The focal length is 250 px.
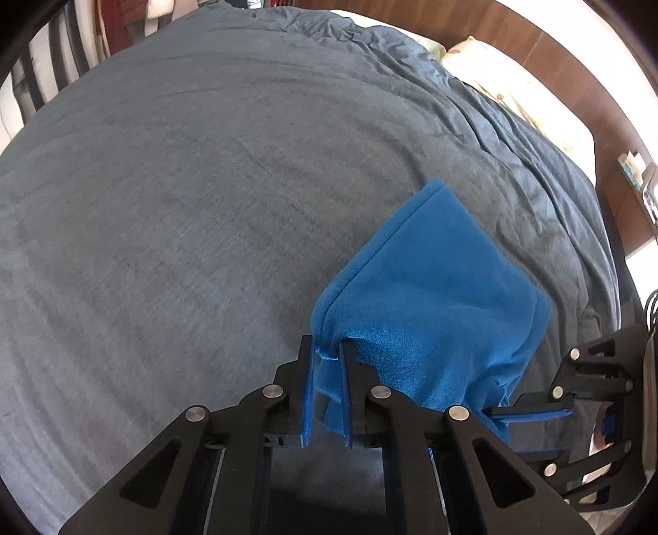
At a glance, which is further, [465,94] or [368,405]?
[465,94]

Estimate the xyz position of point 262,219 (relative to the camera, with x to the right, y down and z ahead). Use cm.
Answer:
(-6.0, -5.6, 22.9)

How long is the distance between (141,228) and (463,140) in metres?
0.512

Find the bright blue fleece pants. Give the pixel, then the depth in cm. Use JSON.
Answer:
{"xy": [432, 296], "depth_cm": 15.5}

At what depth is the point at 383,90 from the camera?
1.268ft

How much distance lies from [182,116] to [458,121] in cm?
49.2

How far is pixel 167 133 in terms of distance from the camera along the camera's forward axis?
256 millimetres

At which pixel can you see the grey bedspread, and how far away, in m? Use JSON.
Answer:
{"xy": [185, 185], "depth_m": 0.229}

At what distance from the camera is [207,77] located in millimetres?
326

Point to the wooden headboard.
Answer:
(547, 45)

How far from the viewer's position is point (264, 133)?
27.7cm

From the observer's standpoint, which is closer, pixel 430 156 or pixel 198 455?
pixel 198 455

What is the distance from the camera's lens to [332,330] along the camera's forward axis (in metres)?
0.134

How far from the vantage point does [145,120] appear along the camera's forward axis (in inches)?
10.33

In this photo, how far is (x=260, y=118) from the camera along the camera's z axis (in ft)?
0.948

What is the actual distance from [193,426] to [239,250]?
6.85 inches

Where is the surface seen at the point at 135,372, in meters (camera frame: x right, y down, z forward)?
(-0.160, 0.078, 0.157)

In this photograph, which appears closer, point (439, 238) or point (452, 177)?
point (439, 238)

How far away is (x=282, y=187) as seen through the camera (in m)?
0.247

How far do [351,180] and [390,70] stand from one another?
0.436 m
